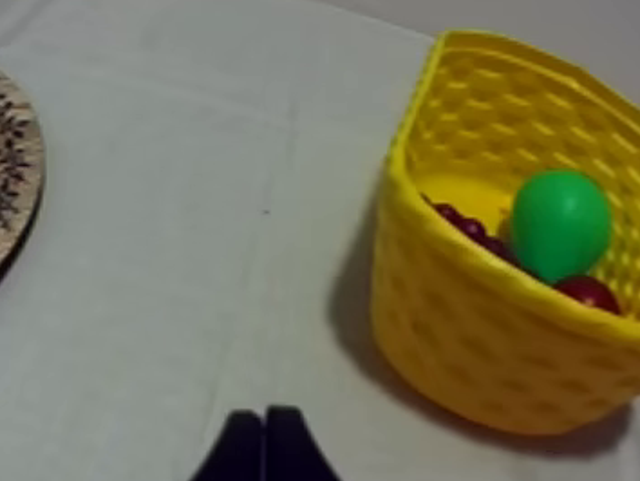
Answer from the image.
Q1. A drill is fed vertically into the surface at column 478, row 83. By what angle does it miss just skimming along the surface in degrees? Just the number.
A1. 6

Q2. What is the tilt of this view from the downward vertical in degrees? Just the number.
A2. 48

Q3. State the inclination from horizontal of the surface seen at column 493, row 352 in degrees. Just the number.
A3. 83

